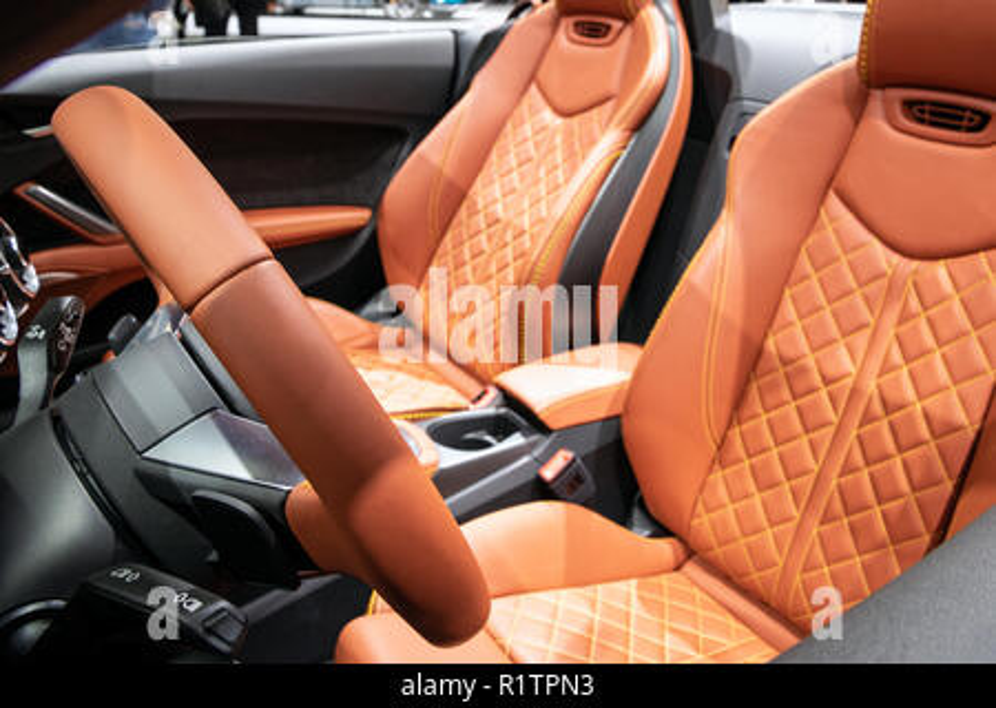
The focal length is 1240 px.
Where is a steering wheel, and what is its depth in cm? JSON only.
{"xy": [279, 366], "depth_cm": 67.5}
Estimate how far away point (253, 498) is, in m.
0.835
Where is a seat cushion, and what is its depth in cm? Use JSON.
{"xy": [585, 600], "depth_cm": 105.3}
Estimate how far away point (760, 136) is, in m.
1.056
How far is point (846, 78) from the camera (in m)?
1.019
